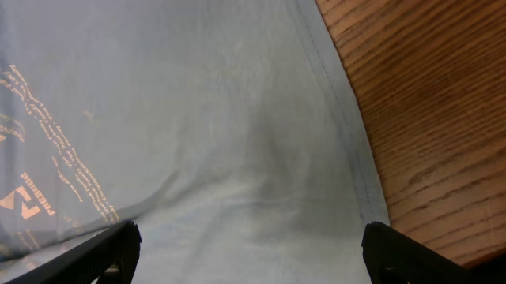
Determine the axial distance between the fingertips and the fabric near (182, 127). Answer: I'd say 0.111 m.
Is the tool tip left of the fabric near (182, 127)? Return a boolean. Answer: False
